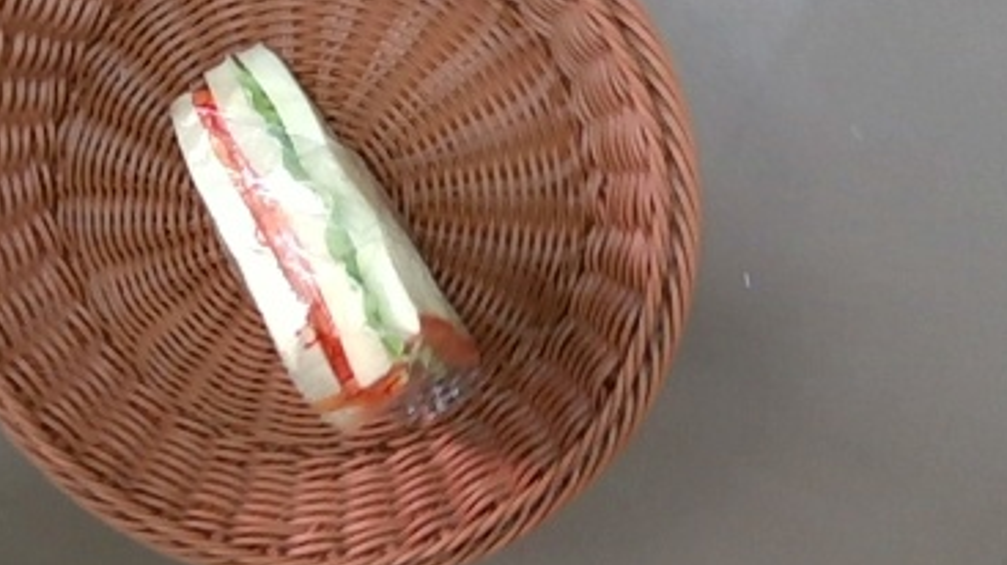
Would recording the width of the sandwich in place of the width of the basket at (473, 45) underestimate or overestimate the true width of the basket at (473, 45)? underestimate
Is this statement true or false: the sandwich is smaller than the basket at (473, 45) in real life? true
